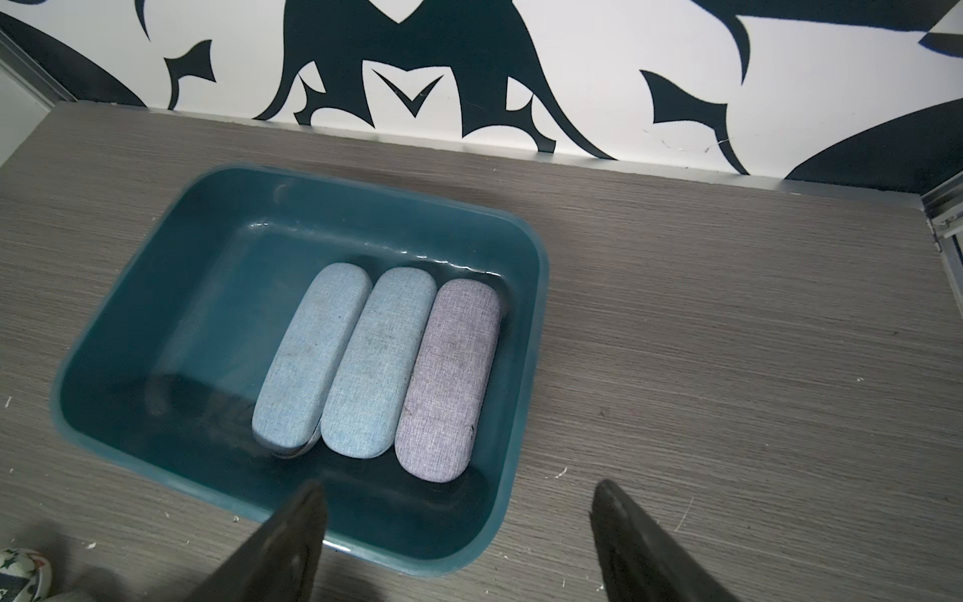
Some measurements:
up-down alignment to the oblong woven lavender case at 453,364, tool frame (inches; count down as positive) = 3
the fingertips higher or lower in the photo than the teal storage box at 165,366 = lower
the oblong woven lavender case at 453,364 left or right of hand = left
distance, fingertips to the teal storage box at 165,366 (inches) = 14
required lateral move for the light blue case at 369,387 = left
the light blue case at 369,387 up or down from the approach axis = down
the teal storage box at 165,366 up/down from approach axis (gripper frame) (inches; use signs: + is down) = 4
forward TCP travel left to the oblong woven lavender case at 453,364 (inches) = 6
